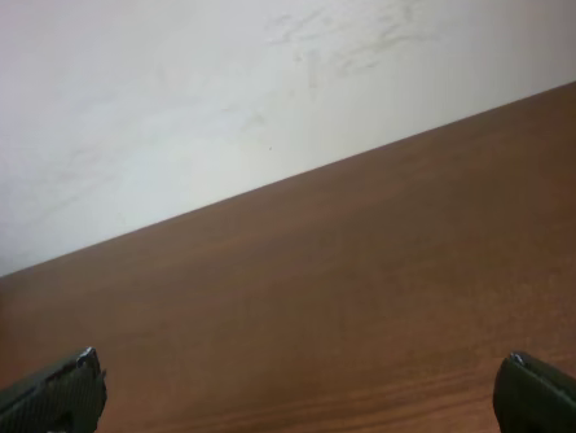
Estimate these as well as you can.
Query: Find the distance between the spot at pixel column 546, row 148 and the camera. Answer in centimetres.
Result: 44.5 centimetres
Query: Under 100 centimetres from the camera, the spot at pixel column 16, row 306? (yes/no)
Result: yes
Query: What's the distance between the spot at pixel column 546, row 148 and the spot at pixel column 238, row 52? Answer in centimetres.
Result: 38.5 centimetres
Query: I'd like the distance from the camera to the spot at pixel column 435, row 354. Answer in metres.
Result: 0.284 metres
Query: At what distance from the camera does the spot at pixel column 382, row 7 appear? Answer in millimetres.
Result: 517 millimetres
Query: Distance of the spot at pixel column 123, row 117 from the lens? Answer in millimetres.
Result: 593 millimetres
